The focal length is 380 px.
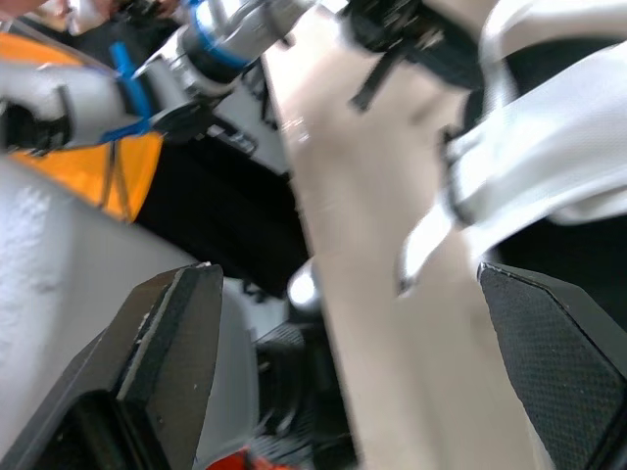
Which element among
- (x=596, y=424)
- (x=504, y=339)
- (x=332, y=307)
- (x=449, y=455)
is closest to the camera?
(x=596, y=424)

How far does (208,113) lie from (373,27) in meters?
0.204

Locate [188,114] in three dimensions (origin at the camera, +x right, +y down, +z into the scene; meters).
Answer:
(-0.116, -0.115, 0.352)

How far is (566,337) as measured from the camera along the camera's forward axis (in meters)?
0.068

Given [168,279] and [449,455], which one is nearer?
[168,279]

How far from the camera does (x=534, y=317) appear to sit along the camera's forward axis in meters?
0.079

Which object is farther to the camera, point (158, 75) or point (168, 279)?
point (158, 75)

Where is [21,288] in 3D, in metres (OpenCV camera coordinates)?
(-0.167, 0.029, 0.217)

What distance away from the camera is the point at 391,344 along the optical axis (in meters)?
0.257

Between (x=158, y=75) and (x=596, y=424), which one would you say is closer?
(x=596, y=424)

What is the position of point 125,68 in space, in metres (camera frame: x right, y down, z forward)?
(-0.166, -0.151, 0.335)

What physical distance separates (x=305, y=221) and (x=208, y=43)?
0.538 ft

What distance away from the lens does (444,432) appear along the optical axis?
0.220m

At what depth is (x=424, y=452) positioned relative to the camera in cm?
22.4

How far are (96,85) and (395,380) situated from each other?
31.5 cm

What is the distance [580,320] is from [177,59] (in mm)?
348

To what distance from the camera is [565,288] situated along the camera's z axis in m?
0.076

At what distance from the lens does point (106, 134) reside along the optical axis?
314 millimetres

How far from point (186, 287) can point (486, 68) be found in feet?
0.658

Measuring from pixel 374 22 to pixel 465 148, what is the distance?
8.8 centimetres

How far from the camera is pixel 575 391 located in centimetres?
6.6

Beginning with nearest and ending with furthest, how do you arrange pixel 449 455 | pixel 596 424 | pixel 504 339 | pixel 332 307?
pixel 596 424
pixel 504 339
pixel 449 455
pixel 332 307

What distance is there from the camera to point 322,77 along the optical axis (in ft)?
1.227
